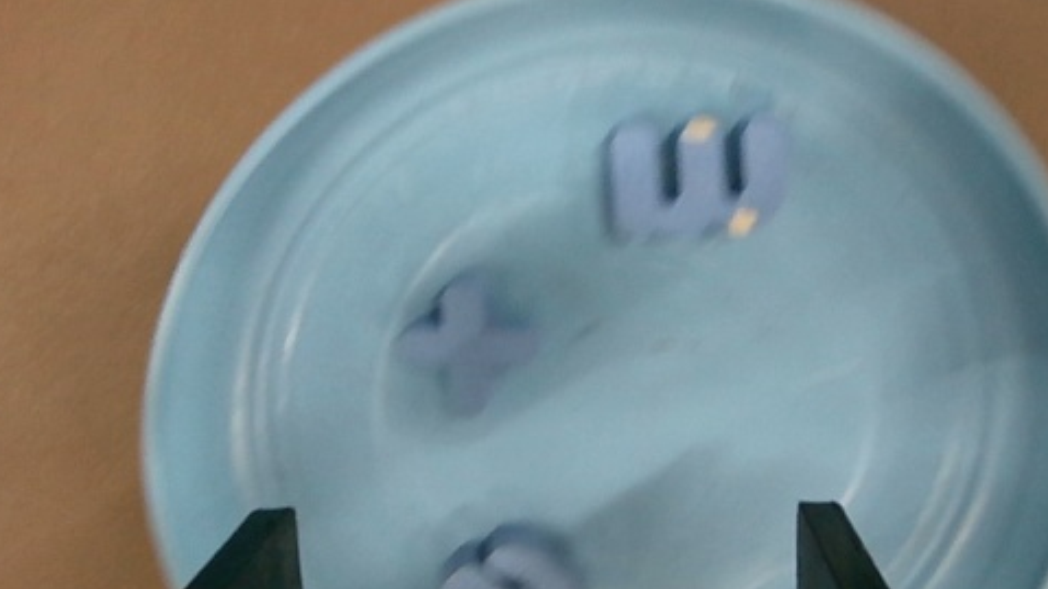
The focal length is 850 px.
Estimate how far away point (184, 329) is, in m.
0.162
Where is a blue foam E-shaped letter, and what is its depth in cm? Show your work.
Location: (699, 185)
Edges: (610, 180), (787, 172)
Apparent span = √((787 − 610)² + (180 − 172)²) = 177 px
True span ≈ 3.8 cm
Distance = focal length × true span ÷ apparent span = 850 × 3.8 ÷ 177 = 18.2 cm
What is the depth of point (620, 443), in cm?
19.6
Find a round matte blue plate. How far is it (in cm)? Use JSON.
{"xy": [889, 355], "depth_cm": 19.6}
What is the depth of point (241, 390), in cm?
17.7
